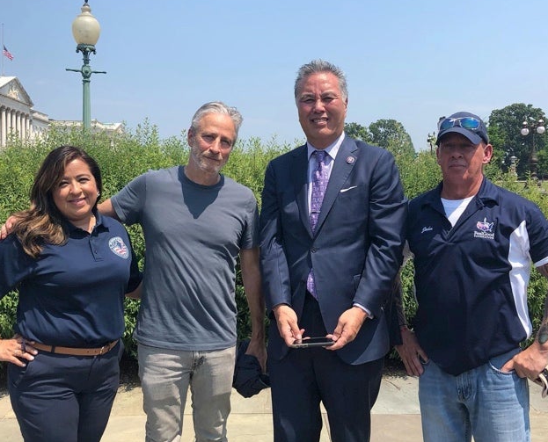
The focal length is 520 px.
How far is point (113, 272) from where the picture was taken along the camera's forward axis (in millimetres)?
2584

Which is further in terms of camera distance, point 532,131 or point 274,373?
point 532,131

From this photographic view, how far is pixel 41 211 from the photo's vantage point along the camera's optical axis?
8.29 feet

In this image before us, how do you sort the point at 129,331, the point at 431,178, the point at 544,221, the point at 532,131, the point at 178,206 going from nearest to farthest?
the point at 544,221
the point at 178,206
the point at 129,331
the point at 431,178
the point at 532,131

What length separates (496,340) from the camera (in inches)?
91.6

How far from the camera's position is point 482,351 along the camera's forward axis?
2.32 metres

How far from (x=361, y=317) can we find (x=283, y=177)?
2.72 feet

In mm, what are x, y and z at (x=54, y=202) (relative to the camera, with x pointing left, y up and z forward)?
(1075, 90, 2571)

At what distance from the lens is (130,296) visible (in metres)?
3.04

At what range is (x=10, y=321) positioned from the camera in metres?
4.66

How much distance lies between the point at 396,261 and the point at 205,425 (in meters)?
1.43

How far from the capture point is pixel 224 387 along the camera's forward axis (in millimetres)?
2903

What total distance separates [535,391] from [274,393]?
11.4 ft

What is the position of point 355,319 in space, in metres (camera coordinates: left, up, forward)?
(-0.38, -0.46, 2.44)

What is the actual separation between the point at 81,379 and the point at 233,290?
910mm

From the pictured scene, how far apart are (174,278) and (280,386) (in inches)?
31.0

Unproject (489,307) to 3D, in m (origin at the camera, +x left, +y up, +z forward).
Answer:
(-0.96, -0.38, 2.32)

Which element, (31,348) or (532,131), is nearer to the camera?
(31,348)

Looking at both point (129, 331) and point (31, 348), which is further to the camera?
point (129, 331)

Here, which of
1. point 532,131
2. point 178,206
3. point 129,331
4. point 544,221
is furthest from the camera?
point 532,131

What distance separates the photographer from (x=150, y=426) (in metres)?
2.86

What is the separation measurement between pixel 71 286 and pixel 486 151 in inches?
81.6

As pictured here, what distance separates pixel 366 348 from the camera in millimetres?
2533
